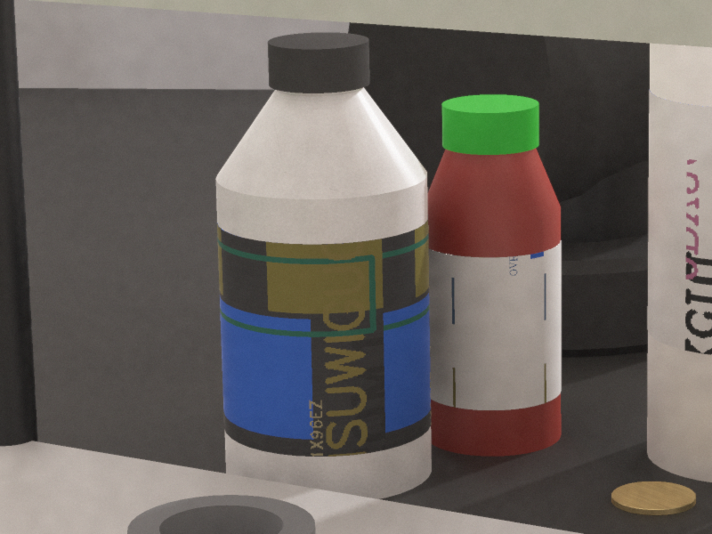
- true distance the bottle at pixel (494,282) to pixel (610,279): 4.6 in
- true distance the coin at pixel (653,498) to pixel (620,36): 14.3 in
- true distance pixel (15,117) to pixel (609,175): 9.6 in
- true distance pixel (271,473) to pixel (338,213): 3.3 in
